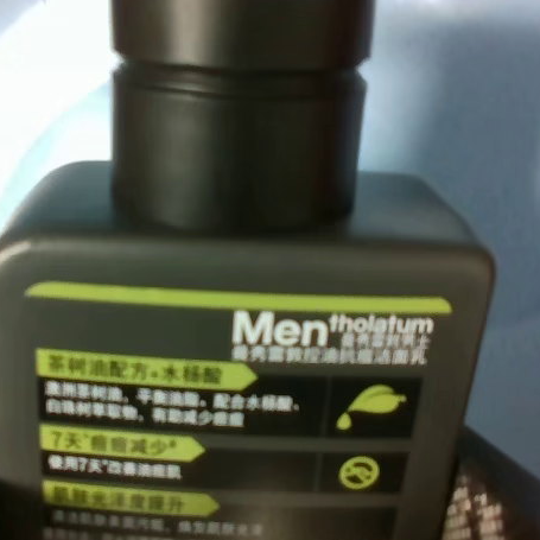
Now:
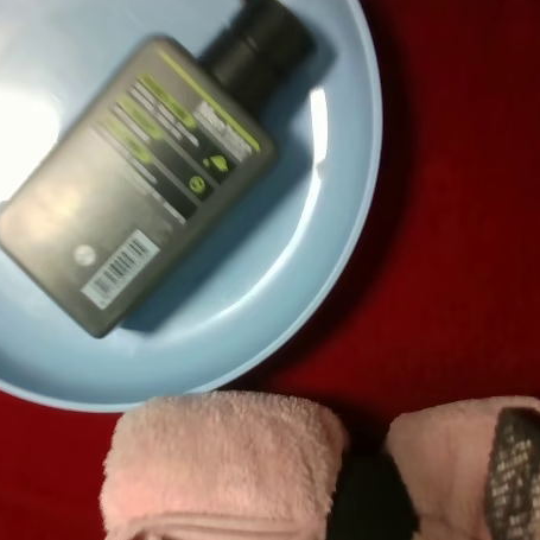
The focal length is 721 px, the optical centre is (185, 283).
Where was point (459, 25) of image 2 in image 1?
out of view
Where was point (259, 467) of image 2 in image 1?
out of view
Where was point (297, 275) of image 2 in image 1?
out of view
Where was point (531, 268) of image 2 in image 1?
out of view
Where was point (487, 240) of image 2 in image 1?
out of view
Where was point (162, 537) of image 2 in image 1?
out of view
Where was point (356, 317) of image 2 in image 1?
out of view
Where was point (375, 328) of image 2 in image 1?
out of view
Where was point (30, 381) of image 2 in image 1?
out of view
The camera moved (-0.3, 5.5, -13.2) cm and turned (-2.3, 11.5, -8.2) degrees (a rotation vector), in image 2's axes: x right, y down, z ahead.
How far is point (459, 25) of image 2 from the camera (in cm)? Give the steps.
Same point in image 1: out of view, so can't triangulate
Depth ~ 27.7 cm
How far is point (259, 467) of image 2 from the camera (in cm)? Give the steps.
Same point in image 1: out of view, so can't triangulate
Depth ~ 23.9 cm
